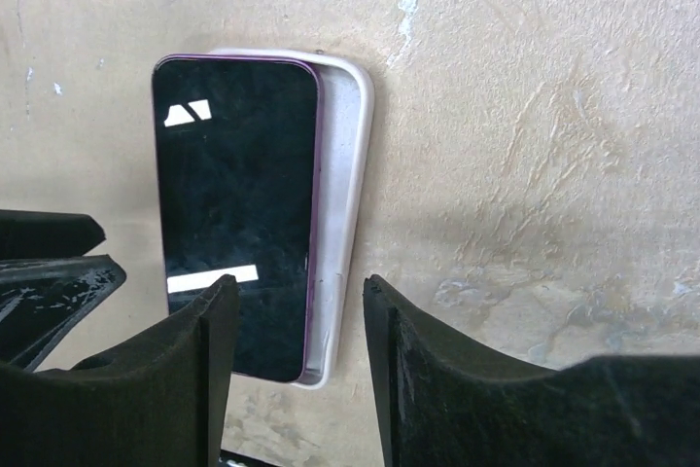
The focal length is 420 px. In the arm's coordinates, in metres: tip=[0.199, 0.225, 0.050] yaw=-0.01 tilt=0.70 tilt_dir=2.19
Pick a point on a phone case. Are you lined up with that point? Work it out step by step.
Phone case: at (344, 78)
Going straight down, the gripper lands at: (343, 246)
Error right in the image ≈ -0.001 m
Error up in the image ≈ 0.068 m
Image right, in the arm's axes = (cos(yaw), sin(yaw)) = (cos(-0.01), sin(-0.01)) = (1.000, -0.010)
Image up, in the arm's axes = (-sin(yaw), cos(yaw)) = (0.010, 1.000)
Move = error right * image right + error up * image up = -0.001 * (1.000, -0.010) + 0.068 * (0.010, 1.000) = (0.000, 0.068) m
New position = tip + move = (0.199, 0.225) + (0.000, 0.068) = (0.199, 0.293) m
Distance to move = sqrt(0.000^2 + 0.068^2) = 0.068 m
Lined up (within 0.02 m)? 0.068 >= 0.02, so no
